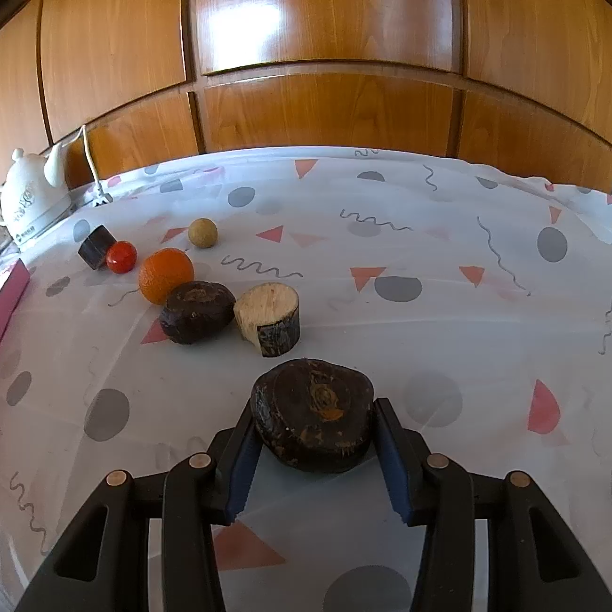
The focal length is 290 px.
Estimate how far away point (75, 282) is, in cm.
20.1
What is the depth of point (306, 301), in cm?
17.4
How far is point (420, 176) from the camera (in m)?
0.27
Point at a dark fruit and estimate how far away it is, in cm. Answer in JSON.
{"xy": [312, 408], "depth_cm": 10.0}
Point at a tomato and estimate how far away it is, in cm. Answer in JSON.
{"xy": [121, 255], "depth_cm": 19.6}
